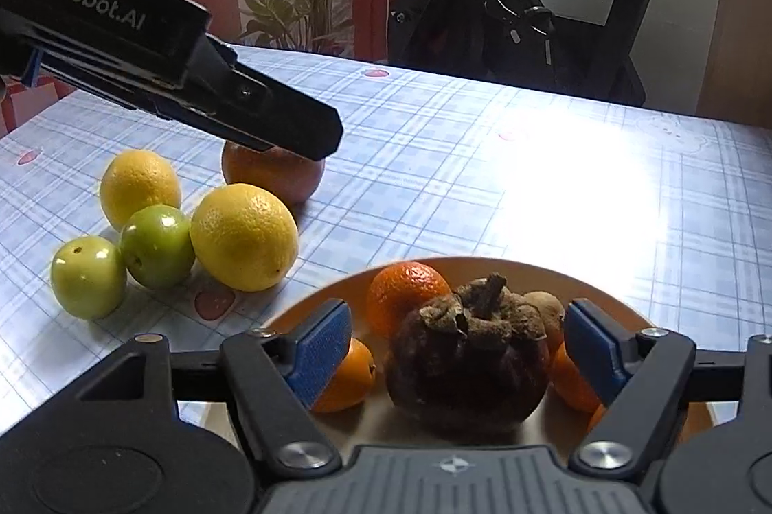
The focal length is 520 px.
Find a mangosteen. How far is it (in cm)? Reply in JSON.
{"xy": [469, 378], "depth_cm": 16.2}
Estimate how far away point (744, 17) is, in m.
0.462
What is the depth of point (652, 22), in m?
1.144
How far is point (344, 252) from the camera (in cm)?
28.5
